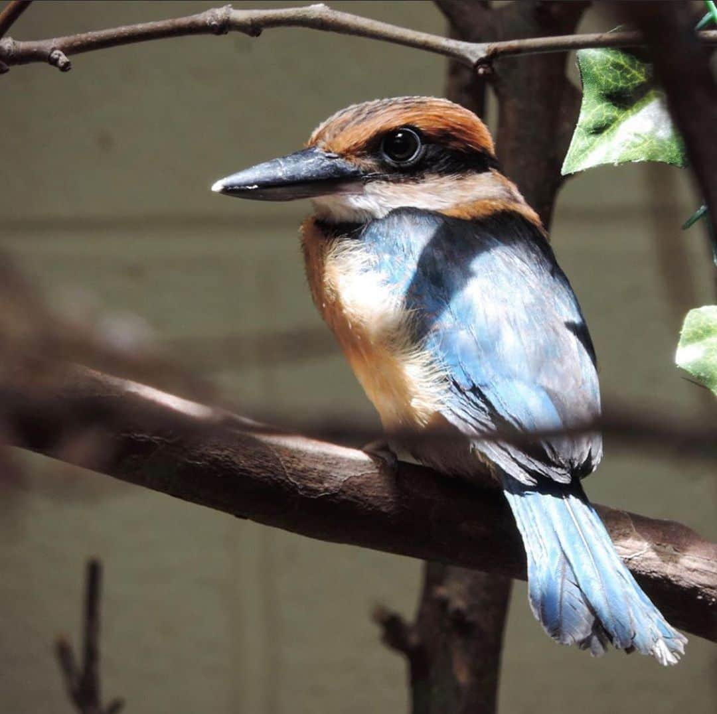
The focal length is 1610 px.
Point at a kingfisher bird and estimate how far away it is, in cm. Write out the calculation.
Pixel: (466, 338)
Endpoints: (341, 109), (660, 660)
Span in pixels = sqrt((660 - 341)^2 + (660 - 109)^2) = 637 px
Real span: about 17.0 cm
Depth = focal length * real span / span in pixels = 1610 * 17.0 / 637 = 43.0 cm
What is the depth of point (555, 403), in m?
0.409
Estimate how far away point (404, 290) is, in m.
0.435
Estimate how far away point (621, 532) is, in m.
0.419
